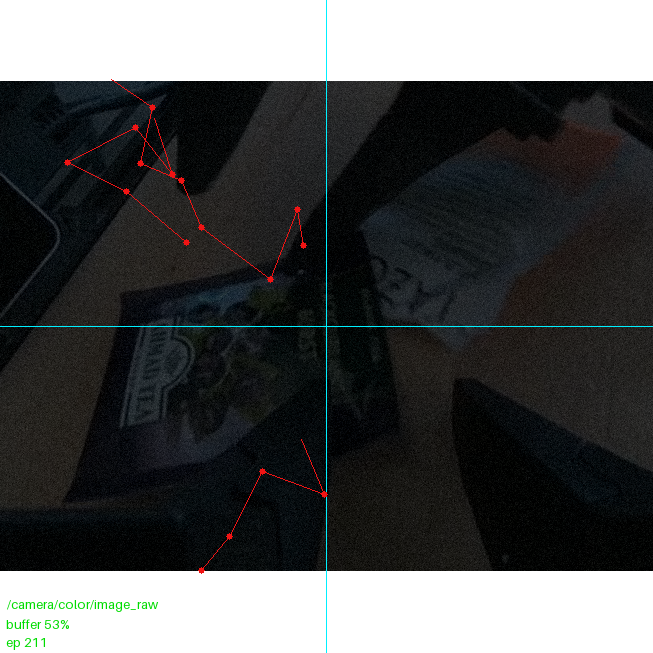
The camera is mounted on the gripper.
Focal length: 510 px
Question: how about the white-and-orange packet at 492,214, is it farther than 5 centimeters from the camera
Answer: yes

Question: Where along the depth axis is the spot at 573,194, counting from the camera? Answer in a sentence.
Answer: From where the picture was taken, the spot at 573,194 is about 12.9 centimeters away.

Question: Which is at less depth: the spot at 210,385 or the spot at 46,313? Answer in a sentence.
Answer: Looking at the spot at 210,385 and the spot at 46,313, what sits nearer the lens is the spot at 210,385.

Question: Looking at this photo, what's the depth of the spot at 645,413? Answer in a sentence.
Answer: The distance from the camera to the spot at 645,413 is 9.9 centimeters.

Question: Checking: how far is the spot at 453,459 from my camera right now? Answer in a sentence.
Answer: Looking through the camera, the spot at 453,459 is about 10.5 centimeters away.

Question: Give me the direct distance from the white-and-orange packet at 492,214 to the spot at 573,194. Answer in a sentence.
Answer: The estimated distance from the spot at 573,194 to the white-and-orange packet at 492,214 is 2.2 centimeters.

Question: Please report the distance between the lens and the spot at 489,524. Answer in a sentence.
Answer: The camera sees the spot at 489,524 at a depth of 8.6 centimeters.

